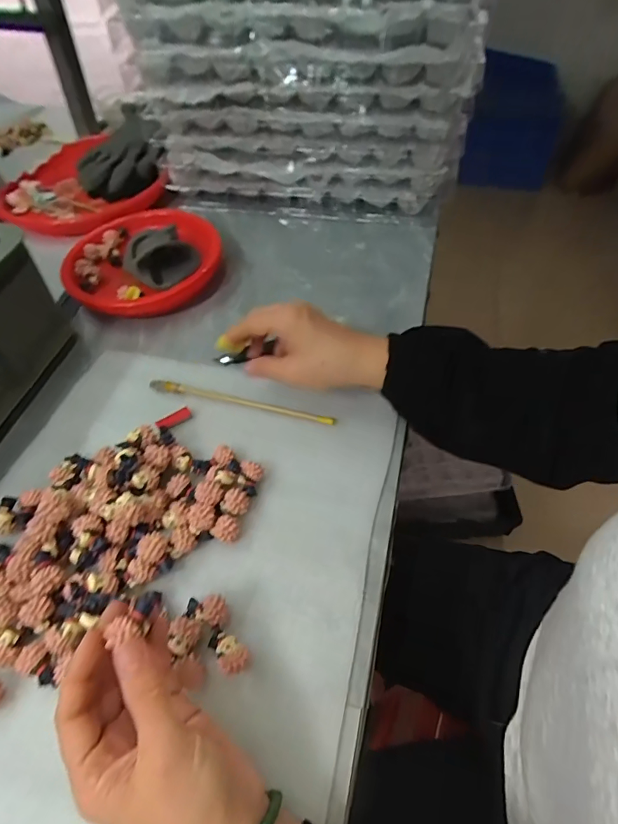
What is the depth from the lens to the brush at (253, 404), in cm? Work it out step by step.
Edges: (150, 384), (336, 420)
True span parallel to the image plane: about 17.7 cm
Span in the image = sqrt((336 - 150)^2 + (420 - 384)^2) = 189 px
Focal length: about 450 px
Distance = focal length * true span / span in the image = 450 * 17.7 / 189 = 42.1 cm
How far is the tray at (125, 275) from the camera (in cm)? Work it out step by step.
Edges: (61, 282), (222, 241)
True span parallel to the image plane: about 19.9 cm
Span in the image = sqrt((222 - 61)^2 + (282 - 241)^2) = 166 px
Distance = focal length * true span / span in the image = 450 * 19.9 / 166 = 53.9 cm
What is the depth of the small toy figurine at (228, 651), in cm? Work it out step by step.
Edges: (215, 627), (242, 671)
True span parallel to the image plane: about 3.3 cm
Span in the image = sqrt((242 - 215)^2 + (671 - 627)^2) = 52 px
Distance = focal length * true span / span in the image = 450 * 3.3 / 52 = 28.6 cm
